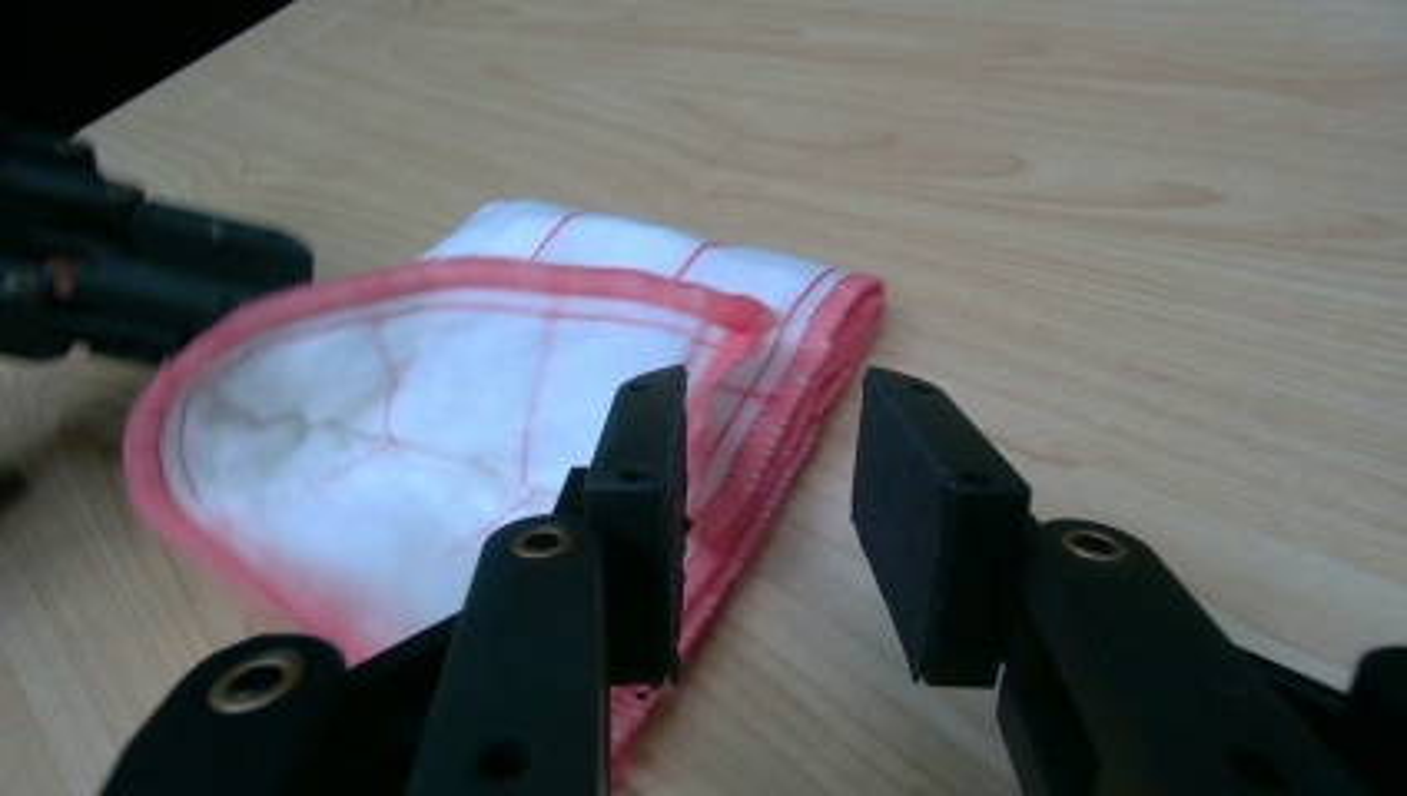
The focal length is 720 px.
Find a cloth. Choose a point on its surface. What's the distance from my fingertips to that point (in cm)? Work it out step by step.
Where the fingertips would meet: at (759, 439), depth ≈ 11.2 cm
Cloth: at (373, 419), depth ≈ 17.1 cm
Forward = object depth - fingertip depth = 17.1 - 11.2 = 5.9 cm
Right of the fingertips ≈ -8.7 cm
Down from the fingertips ≈ -0.1 cm
Straight-line distance = √(forward² + right² + down²) = √(5.9² + (-8.7)² + (-0.1)²) = 10.5 cm
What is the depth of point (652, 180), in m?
0.255
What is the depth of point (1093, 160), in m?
0.207
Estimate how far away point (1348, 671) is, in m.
0.116
